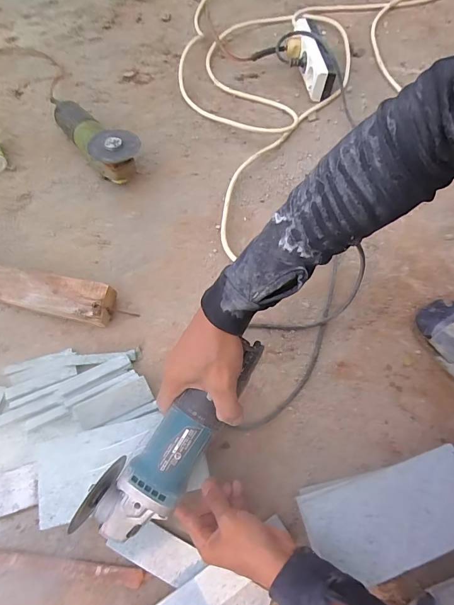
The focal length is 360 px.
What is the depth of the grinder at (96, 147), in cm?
69.4
